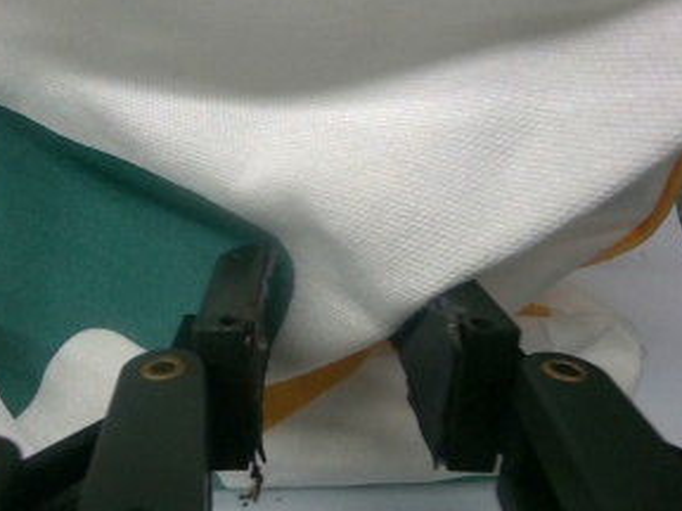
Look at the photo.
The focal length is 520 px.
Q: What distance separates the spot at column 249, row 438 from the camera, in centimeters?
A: 7.4 centimetres.
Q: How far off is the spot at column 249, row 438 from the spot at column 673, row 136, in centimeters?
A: 7.4 centimetres.
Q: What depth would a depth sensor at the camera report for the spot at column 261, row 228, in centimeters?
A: 10.0 centimetres.
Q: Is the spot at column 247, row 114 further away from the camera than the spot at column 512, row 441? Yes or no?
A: Yes.
